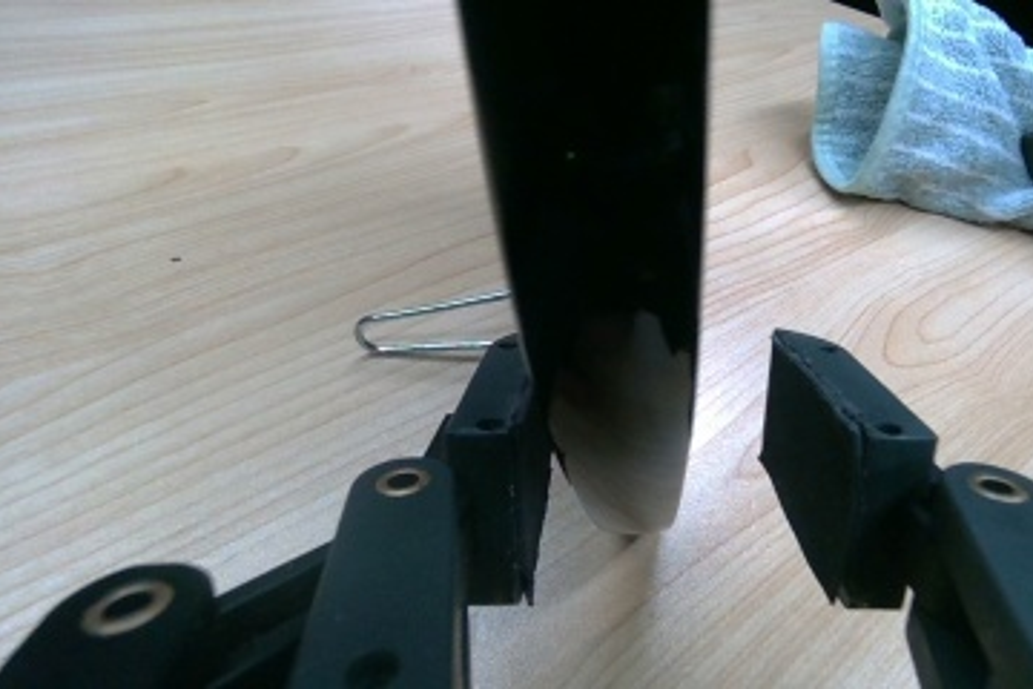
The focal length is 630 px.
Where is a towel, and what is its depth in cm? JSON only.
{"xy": [936, 93], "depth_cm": 26.1}
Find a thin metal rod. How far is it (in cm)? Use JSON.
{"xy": [400, 348], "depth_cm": 18.1}
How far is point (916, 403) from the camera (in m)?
0.190
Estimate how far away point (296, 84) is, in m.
0.303
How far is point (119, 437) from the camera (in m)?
0.148
